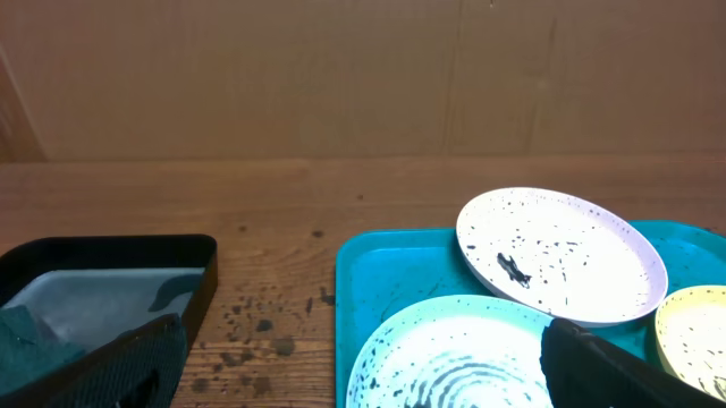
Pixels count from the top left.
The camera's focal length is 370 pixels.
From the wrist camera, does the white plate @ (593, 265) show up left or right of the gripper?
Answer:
Right, I think.
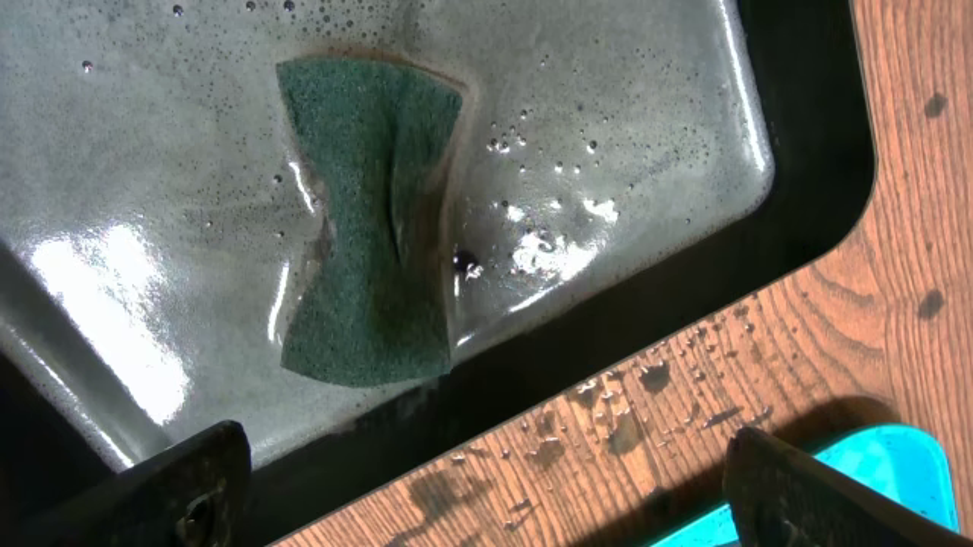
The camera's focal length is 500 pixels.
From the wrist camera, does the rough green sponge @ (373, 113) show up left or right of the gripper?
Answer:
Left, I think.
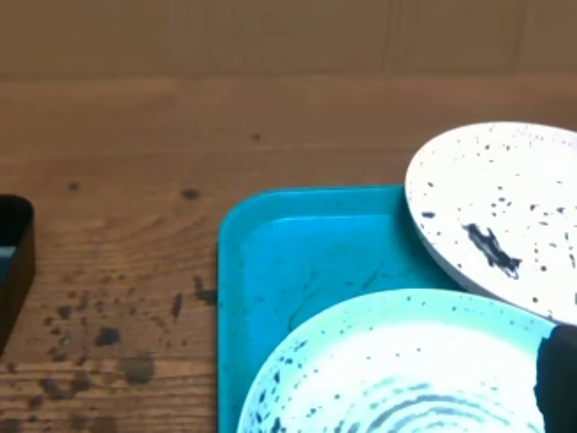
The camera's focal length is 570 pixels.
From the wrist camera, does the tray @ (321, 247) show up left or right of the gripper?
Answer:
Right, I think.
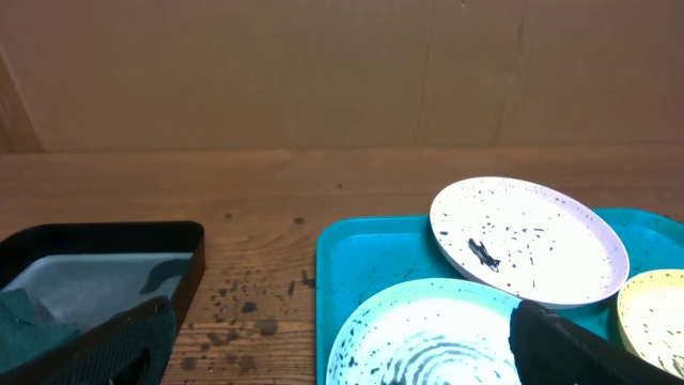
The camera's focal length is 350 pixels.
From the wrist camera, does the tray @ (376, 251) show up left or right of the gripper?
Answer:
Right, I think.
